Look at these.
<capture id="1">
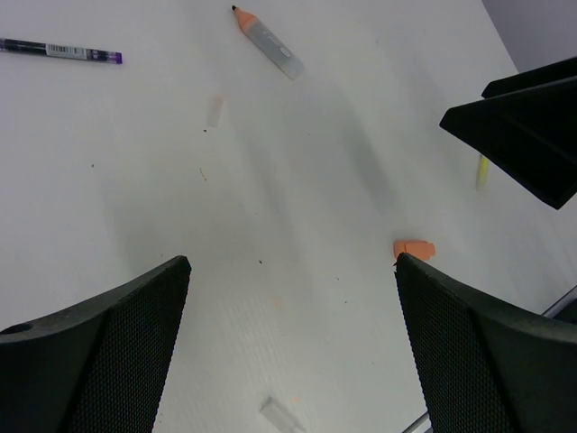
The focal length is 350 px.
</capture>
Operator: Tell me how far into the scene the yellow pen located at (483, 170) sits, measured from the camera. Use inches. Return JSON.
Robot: {"result_in": 19.3}
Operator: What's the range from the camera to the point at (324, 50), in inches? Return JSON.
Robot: {"result_in": 17.0}
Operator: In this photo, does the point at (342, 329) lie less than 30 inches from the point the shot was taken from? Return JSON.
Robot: {"result": true}
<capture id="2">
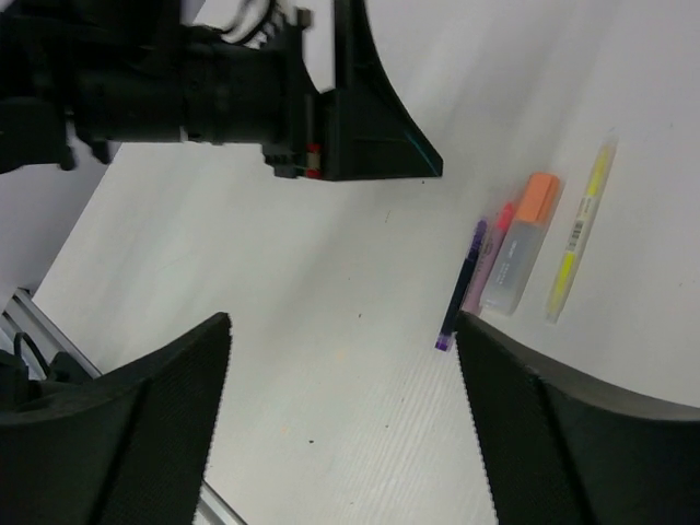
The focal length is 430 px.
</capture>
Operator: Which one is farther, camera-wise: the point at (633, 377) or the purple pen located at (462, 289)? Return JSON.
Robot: {"result": "purple pen located at (462, 289)"}
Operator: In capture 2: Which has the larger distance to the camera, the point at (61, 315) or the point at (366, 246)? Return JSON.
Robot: {"result": "point at (61, 315)"}
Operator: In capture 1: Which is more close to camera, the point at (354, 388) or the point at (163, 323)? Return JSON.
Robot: {"result": "point at (163, 323)"}
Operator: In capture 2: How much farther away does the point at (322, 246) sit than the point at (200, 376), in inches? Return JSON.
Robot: {"result_in": 12.3}
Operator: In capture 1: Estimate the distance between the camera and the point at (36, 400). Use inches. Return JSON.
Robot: {"result_in": 2.5}
